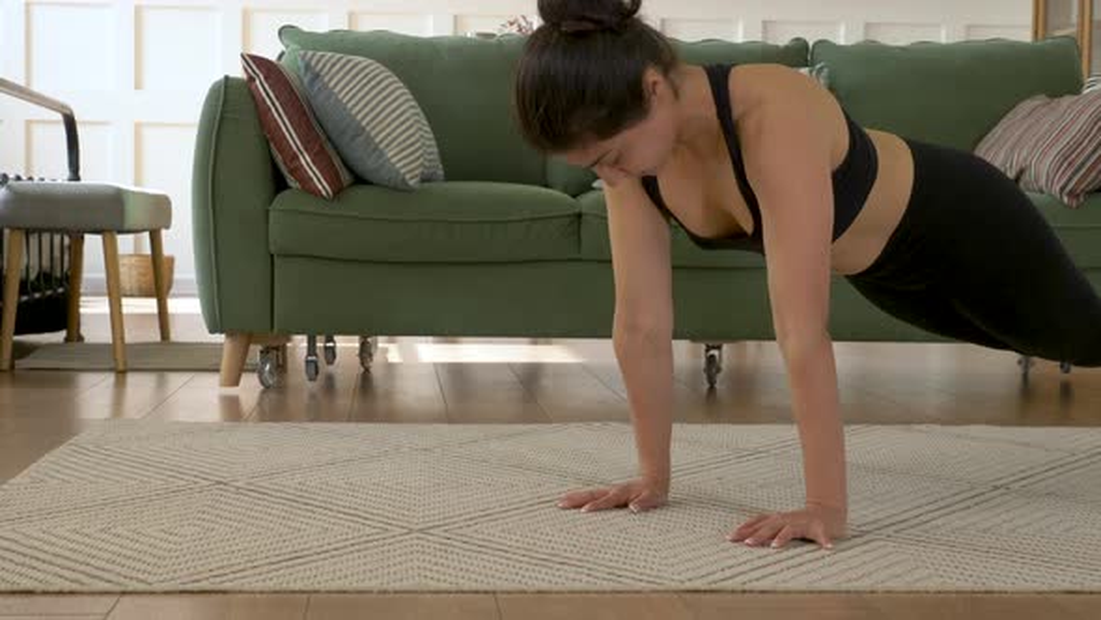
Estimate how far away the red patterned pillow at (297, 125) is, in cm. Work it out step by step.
Edges: (242, 53), (331, 198)
Actual size ≈ 36.1 cm
Size in the image = sqrt((331 - 242)^2 + (198 - 53)^2) = 170 px
Focal length ≈ 1380 px
Depth = focal length * actual size / size in the image = 1380 * 36.1 / 170 = 293.0 cm
